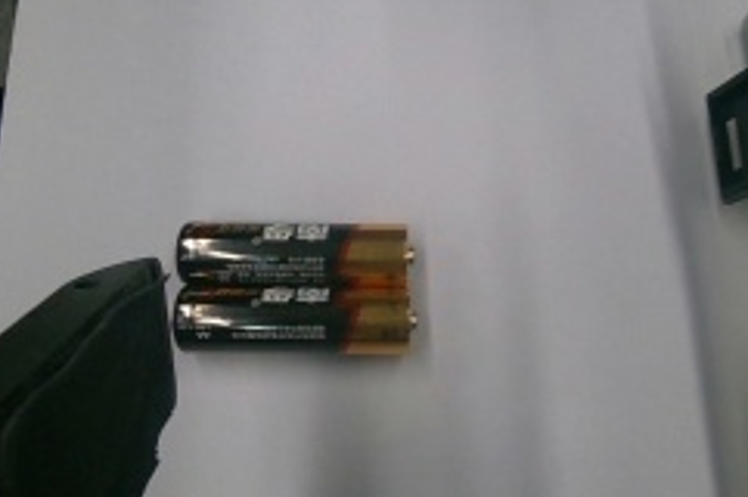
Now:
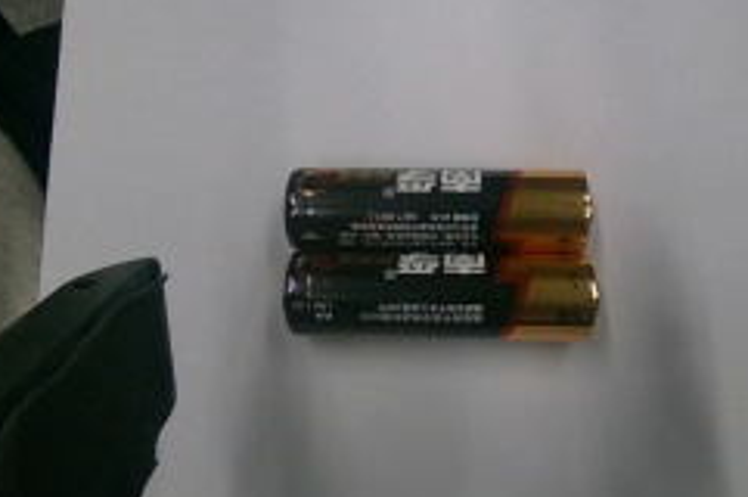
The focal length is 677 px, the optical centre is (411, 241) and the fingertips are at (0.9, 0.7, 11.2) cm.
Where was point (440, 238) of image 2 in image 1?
[296, 275]
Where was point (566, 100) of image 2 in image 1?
[402, 169]
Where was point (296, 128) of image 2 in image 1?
[193, 188]
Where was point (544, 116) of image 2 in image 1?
[388, 179]
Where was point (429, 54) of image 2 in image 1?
[298, 132]
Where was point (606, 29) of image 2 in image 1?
[436, 114]
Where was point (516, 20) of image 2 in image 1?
[367, 106]
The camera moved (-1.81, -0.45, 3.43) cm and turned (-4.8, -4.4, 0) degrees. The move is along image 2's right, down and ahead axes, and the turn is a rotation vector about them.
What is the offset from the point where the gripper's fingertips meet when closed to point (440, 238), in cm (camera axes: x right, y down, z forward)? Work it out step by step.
In image 1: (296, 275)
Lens distortion: small
Corrected for the turn = (296, 275) rotated by (4.8, 4.4, 0) degrees = (349, 218)
Parallax in x = 349 - 440 = -91 px
Pixels from centre = 349 - 411 = -62 px
Depth = (focal length * move right - pixels from centre * move ahead) / parallax = (677 * (-1.81) - (-62) * 3.43) / (-91) = (-1225.37 - (-212.66)) / (-91) = -1012.71 / (-91) = 11.1 cm
Right of the camera = (x - centre x) * depth / focal length = (440 - 411) * 11.1 / 677 = 0.5 cm
Down from the camera = (y - centre y) * depth / focal length = (238 - 241) * 11.1 / 677 = 0.0 cm
From the fingertips = (right, down, depth) - fingertips = (0.5, 0.0, 11.1) - (0.9, 0.7, 11.2) = (-0.4, -0.7, -0.1) cm
Would the fingertips close on that exact spot? yes
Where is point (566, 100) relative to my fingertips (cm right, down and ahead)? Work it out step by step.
In image 1: (402, 169)
Lens distortion: small
Corrected for the turn = (402, 169) rotated by (4.8, 4.4, 0) degrees = (454, 111)
Parallax in x = 454 - 566 = -112 px
Pixels from centre = 454 - 411 = 43 px
Depth = (focal length * move right - pixels from centre * move ahead) / parallax = (677 * (-1.81) - 43 * 3.43) / (-112) = (-1225.37 - 147.49) / (-112) = -1372.86 / (-112) = 12.3 cm
Right of the camera = (x - centre x) * depth / focal length = (566 - 411) * 12.3 / 677 = 2.8 cm
Down from the camera = (y - centre y) * depth / focal length = (100 - 241) * 12.3 / 677 = -2.6 cm
From the fingertips = (right, down, depth) - fingertips = (2.8, -2.6, 12.3) - (0.9, 0.7, 11.2) = (1.9, -3.3, 1.1) cm
Would the fingertips close on that exact spot? no
